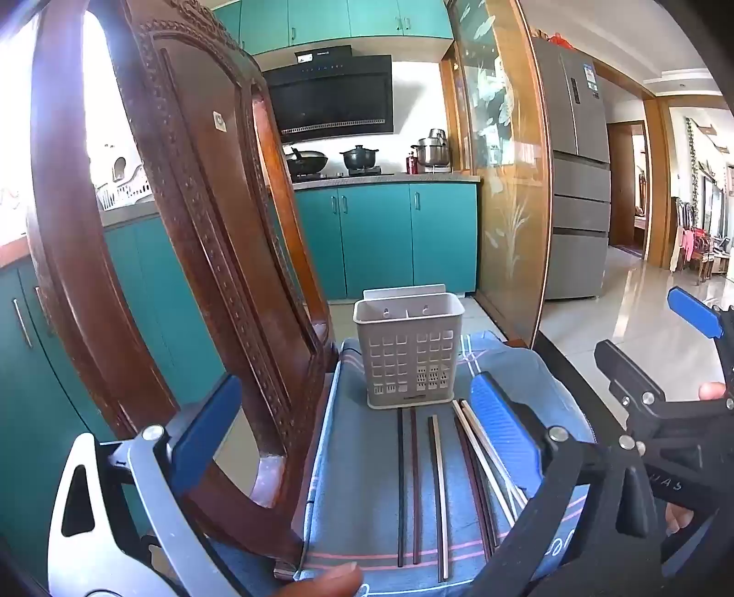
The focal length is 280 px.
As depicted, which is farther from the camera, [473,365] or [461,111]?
[461,111]

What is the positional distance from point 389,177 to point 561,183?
1121 millimetres

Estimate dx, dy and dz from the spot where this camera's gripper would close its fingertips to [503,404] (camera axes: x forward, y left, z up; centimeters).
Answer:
(-4.7, -5.2, -0.2)

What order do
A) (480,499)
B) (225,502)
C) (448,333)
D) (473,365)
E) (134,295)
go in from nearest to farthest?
(225,502) → (480,499) → (448,333) → (473,365) → (134,295)

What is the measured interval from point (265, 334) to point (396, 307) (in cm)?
22.0

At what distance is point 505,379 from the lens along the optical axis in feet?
1.383

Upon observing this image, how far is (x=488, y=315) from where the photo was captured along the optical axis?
62.27 inches

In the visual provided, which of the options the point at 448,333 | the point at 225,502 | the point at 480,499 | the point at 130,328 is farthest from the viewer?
the point at 448,333

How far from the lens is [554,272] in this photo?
151.8 cm

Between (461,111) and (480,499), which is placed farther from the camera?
(461,111)

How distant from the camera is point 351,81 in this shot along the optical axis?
4.938ft

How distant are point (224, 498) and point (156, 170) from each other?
23.4 centimetres

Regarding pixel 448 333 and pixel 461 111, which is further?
pixel 461 111

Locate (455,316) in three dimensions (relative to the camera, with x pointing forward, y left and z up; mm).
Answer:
(351, -130, -25)

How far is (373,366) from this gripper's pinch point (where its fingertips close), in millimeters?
271

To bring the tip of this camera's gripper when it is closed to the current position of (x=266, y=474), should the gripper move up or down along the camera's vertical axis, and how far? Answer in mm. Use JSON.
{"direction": "down", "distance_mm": 134}

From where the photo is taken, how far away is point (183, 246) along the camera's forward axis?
18.3 centimetres

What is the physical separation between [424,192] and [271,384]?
1585 mm

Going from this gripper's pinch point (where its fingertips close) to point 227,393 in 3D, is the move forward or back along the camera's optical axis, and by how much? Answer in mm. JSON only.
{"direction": "back", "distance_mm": 36}

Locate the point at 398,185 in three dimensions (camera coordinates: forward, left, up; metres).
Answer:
(1.570, -0.255, 0.662)

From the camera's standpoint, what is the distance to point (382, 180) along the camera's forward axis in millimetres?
1563

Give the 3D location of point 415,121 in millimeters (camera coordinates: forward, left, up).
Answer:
(1871, -468, 1382)

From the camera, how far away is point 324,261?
1771 millimetres

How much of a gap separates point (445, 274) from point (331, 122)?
137.2 cm

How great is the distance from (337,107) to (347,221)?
89.7 cm

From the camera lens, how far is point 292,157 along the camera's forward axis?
64.33 inches

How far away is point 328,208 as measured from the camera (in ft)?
5.386
